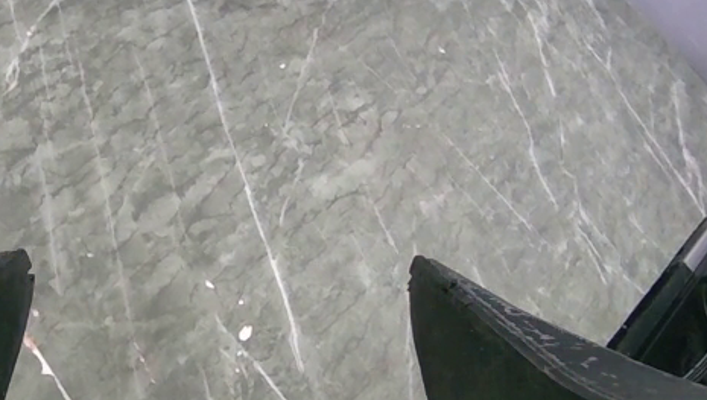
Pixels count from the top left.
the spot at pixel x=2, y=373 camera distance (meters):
0.12
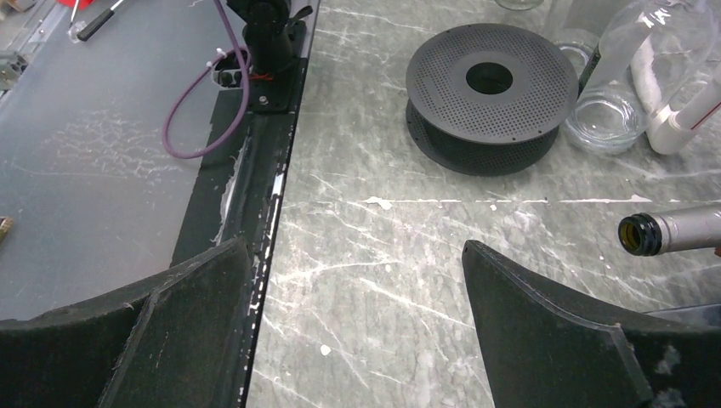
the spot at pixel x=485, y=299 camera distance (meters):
0.12
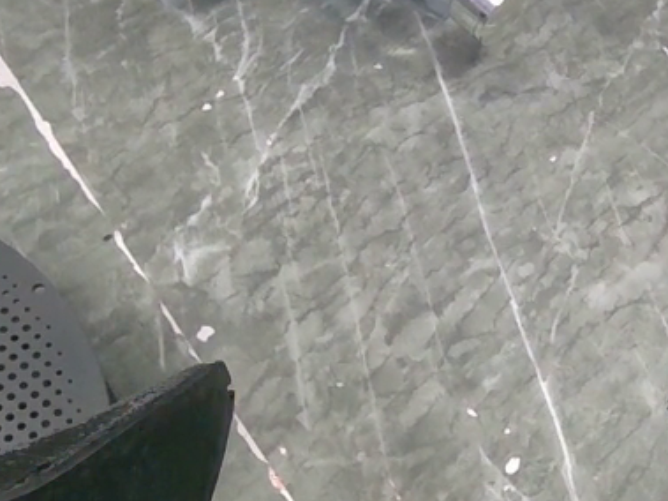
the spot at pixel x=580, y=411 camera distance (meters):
0.33
